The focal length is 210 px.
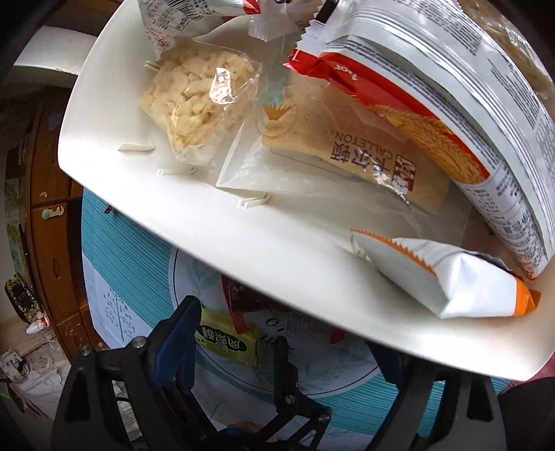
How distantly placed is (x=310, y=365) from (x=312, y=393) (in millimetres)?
44

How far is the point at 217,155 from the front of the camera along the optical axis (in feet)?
0.354

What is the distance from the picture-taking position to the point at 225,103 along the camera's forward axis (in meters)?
0.086

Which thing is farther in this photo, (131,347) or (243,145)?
(243,145)

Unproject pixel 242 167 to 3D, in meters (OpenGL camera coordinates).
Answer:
(-0.020, 0.040, -0.112)

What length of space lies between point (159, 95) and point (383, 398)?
31.5 centimetres

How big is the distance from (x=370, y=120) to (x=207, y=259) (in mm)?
79

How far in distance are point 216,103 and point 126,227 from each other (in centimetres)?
17.0

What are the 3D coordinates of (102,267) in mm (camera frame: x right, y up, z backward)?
(-243, -40, -217)

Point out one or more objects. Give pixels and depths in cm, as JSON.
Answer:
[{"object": "green packet", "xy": [229, 343], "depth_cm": 15.0}, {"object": "red packet", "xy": [250, 298], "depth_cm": 12.7}]

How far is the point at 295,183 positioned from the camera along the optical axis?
105 millimetres

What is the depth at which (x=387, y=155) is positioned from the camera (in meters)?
0.073

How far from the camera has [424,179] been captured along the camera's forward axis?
0.072m

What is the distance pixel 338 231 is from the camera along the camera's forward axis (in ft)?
0.379

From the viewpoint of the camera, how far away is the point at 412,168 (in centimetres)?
7.2

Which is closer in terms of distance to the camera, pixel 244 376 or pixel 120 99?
pixel 120 99

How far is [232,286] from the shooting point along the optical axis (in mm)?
128

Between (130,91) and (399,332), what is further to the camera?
(130,91)
